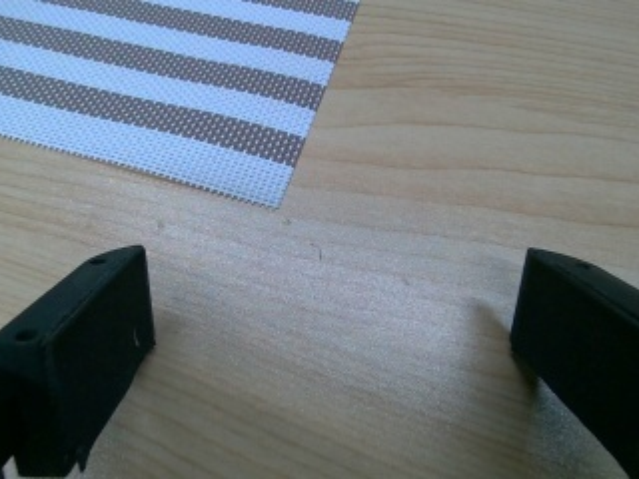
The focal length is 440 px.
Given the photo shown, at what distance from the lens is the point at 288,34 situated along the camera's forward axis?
0.491ft

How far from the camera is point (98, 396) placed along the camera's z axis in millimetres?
66

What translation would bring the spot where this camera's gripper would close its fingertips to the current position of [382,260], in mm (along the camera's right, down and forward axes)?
(13, -1, -2)

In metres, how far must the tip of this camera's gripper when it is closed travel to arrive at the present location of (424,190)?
0.034

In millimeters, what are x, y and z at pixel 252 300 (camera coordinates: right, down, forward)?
(-16, 15, 104)

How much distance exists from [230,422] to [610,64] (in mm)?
163

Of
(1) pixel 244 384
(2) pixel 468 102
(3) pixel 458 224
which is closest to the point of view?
(1) pixel 244 384

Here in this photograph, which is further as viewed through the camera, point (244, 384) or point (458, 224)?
point (458, 224)

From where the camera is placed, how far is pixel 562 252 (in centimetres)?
11.5

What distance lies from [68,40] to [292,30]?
7.7 cm

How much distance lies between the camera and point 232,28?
0.493 feet

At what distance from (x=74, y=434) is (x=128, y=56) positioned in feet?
0.407

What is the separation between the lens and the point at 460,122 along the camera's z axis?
0.134m

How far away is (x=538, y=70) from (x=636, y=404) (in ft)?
0.389

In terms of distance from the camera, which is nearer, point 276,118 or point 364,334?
point 364,334

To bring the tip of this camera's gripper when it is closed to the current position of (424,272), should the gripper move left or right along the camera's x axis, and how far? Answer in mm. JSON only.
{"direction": "right", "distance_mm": 24}

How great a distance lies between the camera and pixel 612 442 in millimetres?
68

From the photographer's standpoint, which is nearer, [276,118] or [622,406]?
[622,406]

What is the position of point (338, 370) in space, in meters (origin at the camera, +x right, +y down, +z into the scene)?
(0.004, 0.029, 0.097)

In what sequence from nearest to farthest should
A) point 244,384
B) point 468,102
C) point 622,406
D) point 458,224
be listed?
point 622,406
point 244,384
point 458,224
point 468,102

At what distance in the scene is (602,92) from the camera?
0.144m

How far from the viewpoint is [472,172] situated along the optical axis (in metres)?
0.125

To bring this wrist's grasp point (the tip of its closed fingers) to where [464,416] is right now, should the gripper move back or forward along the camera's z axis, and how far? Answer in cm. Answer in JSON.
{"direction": "back", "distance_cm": 1.8}

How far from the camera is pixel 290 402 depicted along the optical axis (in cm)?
9.3

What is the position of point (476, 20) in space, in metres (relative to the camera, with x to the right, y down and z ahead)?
(0.056, -0.079, 0.159)

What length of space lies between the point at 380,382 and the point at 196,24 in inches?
5.23

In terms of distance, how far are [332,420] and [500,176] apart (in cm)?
8.1
